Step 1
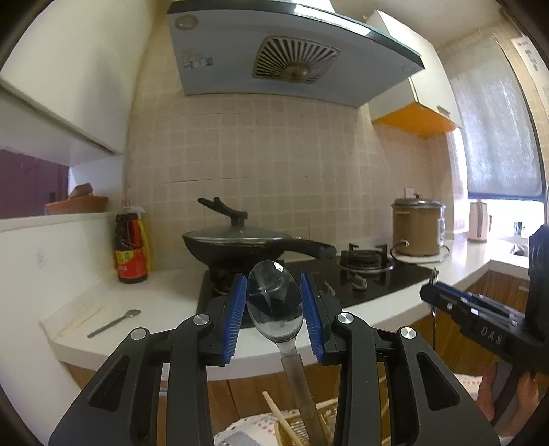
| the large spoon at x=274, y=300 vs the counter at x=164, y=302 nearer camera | large spoon |
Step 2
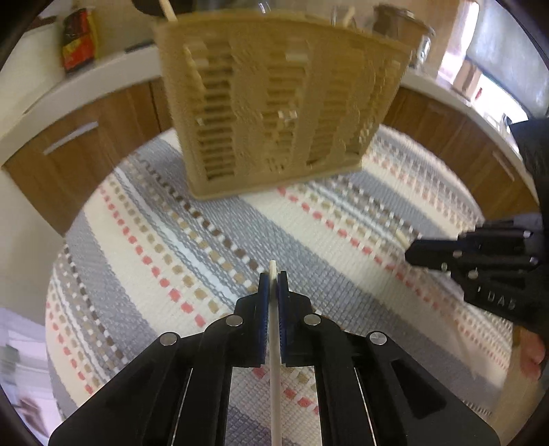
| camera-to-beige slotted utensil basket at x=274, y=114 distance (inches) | 5 |
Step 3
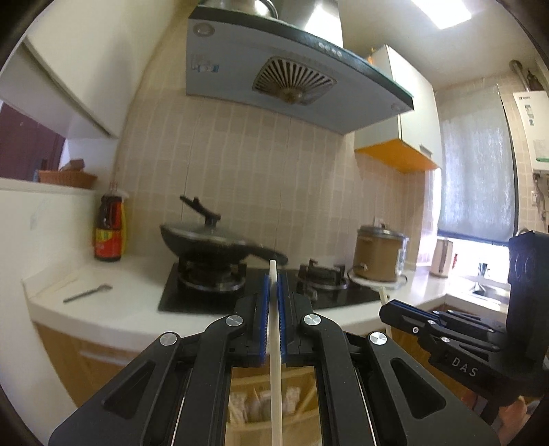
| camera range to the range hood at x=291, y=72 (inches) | 25 |
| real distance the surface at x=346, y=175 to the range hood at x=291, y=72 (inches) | 26 |
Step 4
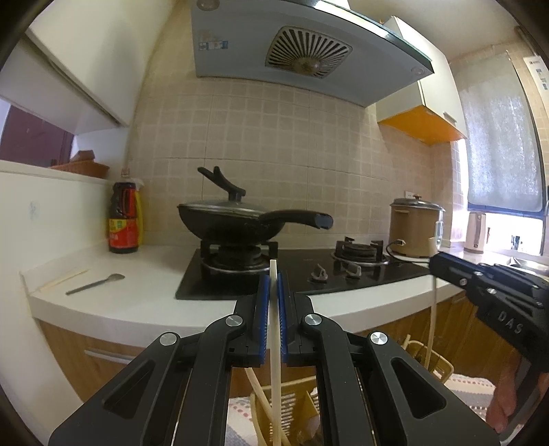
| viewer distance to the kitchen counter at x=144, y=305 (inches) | 11 |
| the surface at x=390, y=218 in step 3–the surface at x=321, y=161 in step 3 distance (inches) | 26 |
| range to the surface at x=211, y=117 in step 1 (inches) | 31 |
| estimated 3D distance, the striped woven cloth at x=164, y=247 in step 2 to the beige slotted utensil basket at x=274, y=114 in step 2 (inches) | 5 |
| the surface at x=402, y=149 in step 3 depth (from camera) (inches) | 37 |
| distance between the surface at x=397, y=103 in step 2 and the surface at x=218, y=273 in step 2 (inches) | 23 |
